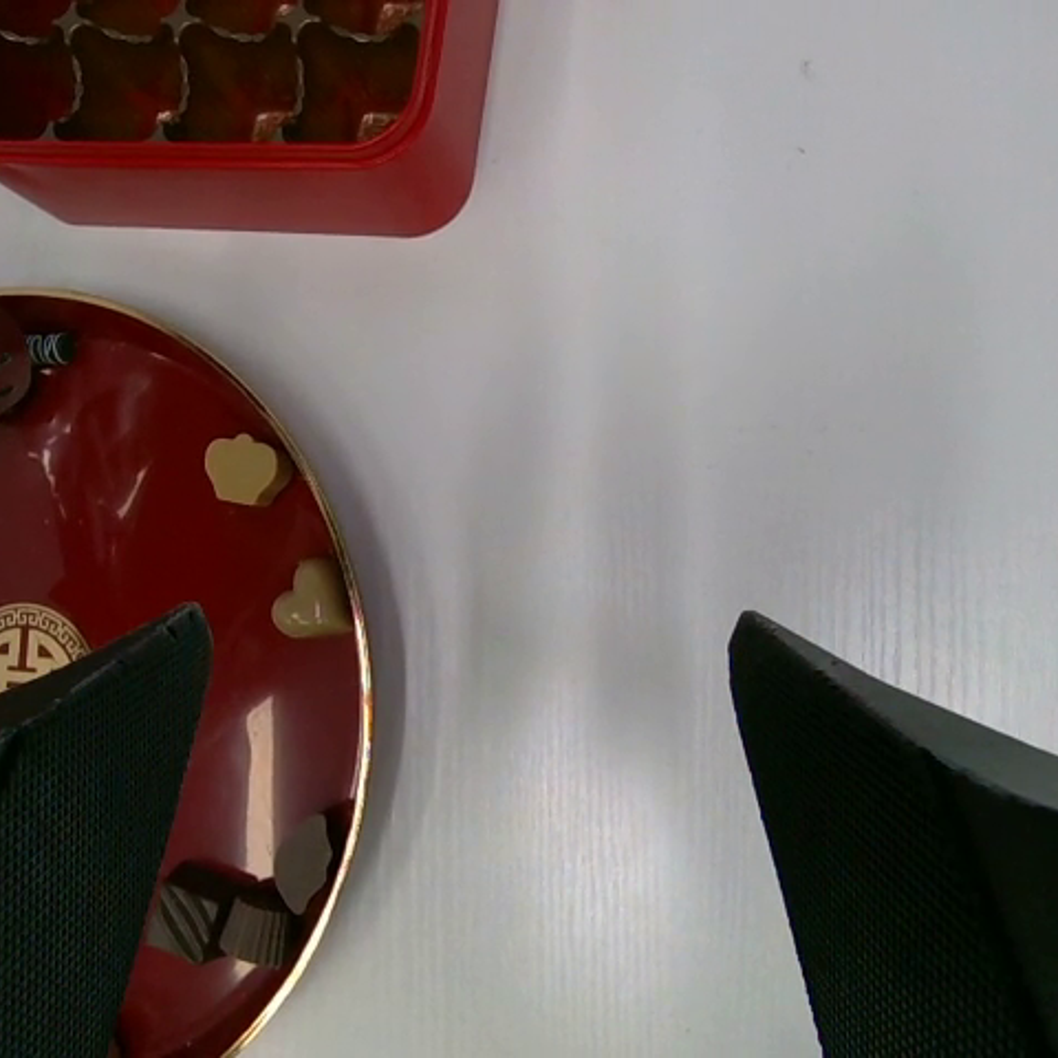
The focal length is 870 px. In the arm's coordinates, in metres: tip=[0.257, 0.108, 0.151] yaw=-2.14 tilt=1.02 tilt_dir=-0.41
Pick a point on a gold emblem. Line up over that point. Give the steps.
Gold emblem: pixel (20, 640)
Going straight down, the gripper lands at: (582, 634)
Gap right in the image ≈ -0.214 m
Gap up in the image ≈ -0.003 m
Image right, in the arm's axes = (cos(yaw), sin(yaw)) = (cos(-2.14), sin(-2.14)) = (-0.539, -0.842)
Image up, in the arm's axes = (-sin(yaw), cos(yaw)) = (0.842, -0.539)
Move = gap right × image right + gap up × image up = -0.214 × (-0.539, -0.842) + (-0.003) × (0.842, -0.539) = (0.113, 0.182) m
New position = tip + move = (0.257, 0.108) + (0.113, 0.182) = (0.370, 0.290) m
Length of the move = √(0.113² + 0.182²) = 0.214 m
Already lined up (within 0.02 m)? 0.214 ≥ 0.02, so no
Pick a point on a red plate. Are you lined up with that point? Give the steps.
Red plate: pixel (78, 508)
Going straight down, the gripper lands at: (582, 634)
Gap right in the image ≈ -0.192 m
Gap up in the image ≈ 0.047 m
Image right, in the arm's axes = (cos(yaw), sin(yaw)) = (cos(-2.14), sin(-2.14)) = (-0.539, -0.842)
Image up, in the arm's axes = (-sin(yaw), cos(yaw)) = (0.842, -0.539)
Move = gap right × image right + gap up × image up = -0.192 × (-0.539, -0.842) + 0.047 × (0.842, -0.539) = (0.143, 0.136) m
New position = tip + move = (0.257, 0.108) + (0.143, 0.136) = (0.400, 0.244) m
Length of the move = √(0.143² + 0.136²) = 0.197 m
Lined up (within 0.02 m)? 0.197 ≥ 0.02, so no
